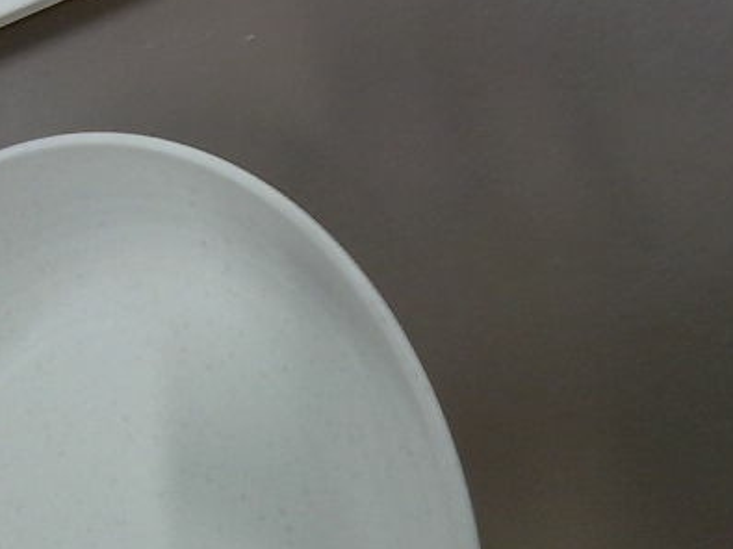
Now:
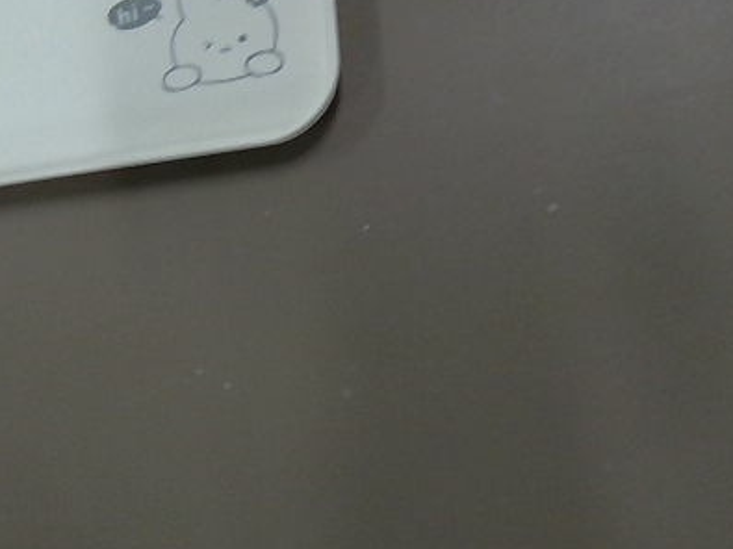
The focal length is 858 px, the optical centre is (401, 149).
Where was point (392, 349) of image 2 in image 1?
[283, 169]
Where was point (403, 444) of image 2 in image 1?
hidden
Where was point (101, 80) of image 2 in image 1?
out of view
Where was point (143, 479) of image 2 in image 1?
hidden
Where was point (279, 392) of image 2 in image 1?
hidden
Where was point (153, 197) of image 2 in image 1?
[33, 59]
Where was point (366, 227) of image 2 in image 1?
[247, 38]
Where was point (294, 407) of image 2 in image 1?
hidden
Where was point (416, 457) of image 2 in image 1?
hidden
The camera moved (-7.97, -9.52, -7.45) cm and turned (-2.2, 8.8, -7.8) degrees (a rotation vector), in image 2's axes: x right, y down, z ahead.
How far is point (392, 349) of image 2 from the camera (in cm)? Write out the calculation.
Same point in image 1: (283, 169)
Lens distortion: small
Corrected for the turn = (283, 169) rotated by (2.2, -8.8, 7.8) degrees = (146, 110)
Disparity in x = 146 - 392 = -246 px
Pixels from centre = 146 - 401 = -255 px
Depth = (focal length · move right - pixels from centre · move ahead) / disparity = (858 · (-7.97) - (-255) · (-7.45)) / (-246) = (-6838.26 - 1899.75) / (-246) = -8738.01 / (-246) = 35.5 cm
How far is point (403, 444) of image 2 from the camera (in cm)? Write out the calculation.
Same point in image 1: hidden, so can't triangulate
Depth ≈ 34.5 cm
